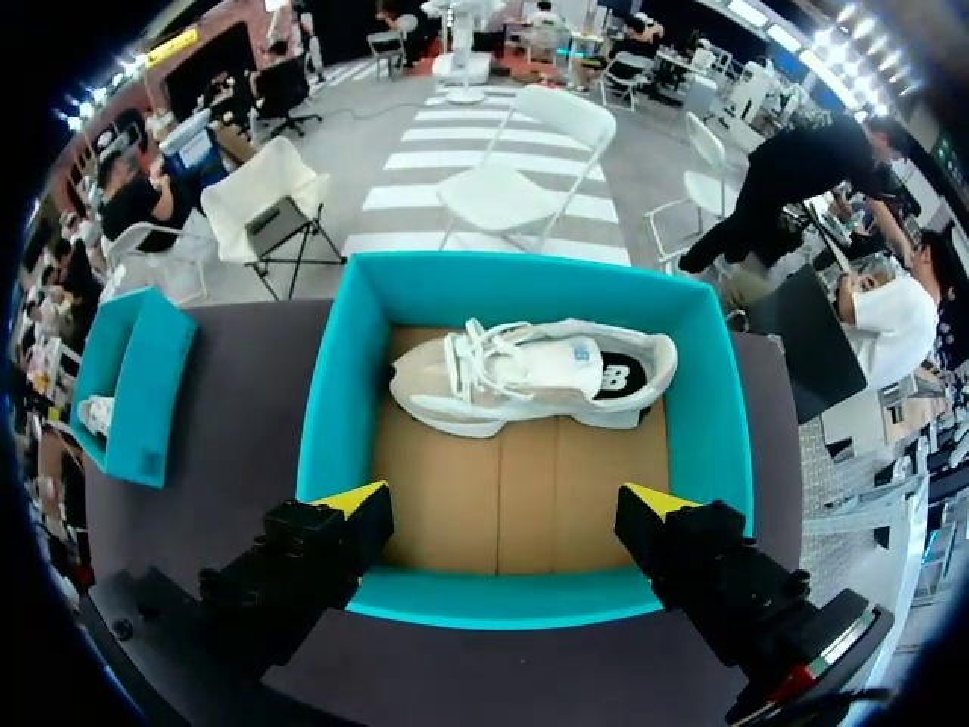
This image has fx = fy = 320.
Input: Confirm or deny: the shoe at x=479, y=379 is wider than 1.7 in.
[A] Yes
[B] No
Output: A
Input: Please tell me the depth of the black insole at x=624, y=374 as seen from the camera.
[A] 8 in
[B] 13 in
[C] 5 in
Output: B
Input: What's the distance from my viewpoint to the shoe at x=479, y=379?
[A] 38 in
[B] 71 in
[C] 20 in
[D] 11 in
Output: D
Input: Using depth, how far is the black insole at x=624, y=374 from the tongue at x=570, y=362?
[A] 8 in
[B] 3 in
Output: B
